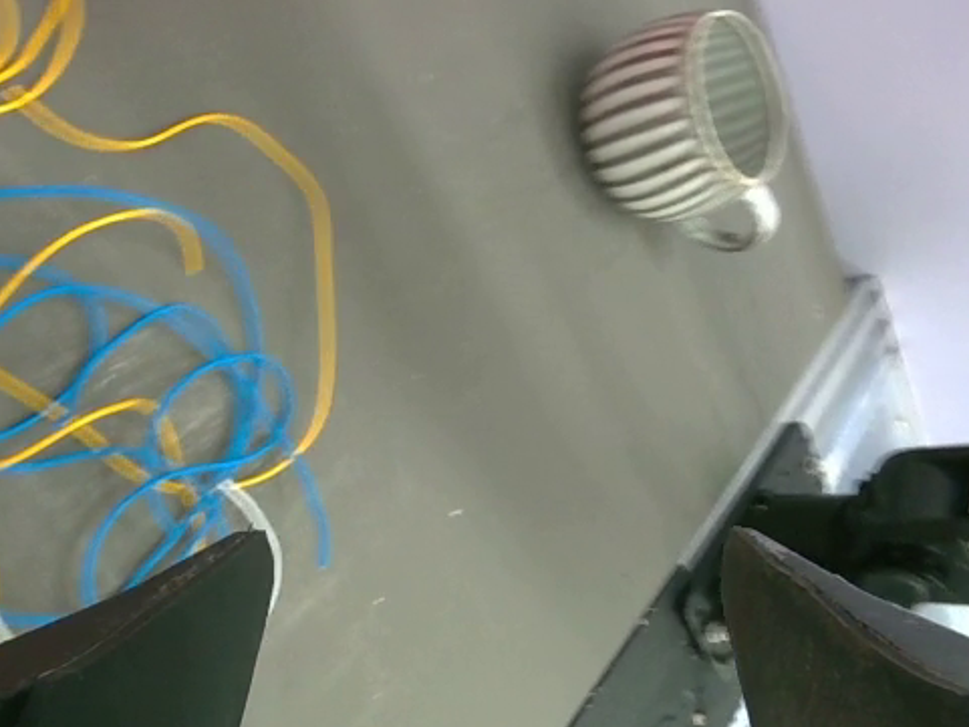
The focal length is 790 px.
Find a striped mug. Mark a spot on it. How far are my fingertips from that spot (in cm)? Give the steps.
Where the fingertips would meet: pixel (490, 549), depth ≈ 14.9 cm
Striped mug: pixel (683, 113), depth ≈ 37.3 cm
Ahead = object depth − fingertip depth = 37.3 − 14.9 = 22.4 cm
Right of the fingertips ≈ 9.4 cm
Down from the fingertips ≈ -17.9 cm
Distance = √(ahead² + right² + down²) = √(22.4² + 9.4² + (-17.9)²) = 30.2 cm
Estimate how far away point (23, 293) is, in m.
0.24
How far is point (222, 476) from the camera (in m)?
0.28
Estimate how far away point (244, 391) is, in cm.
28.7
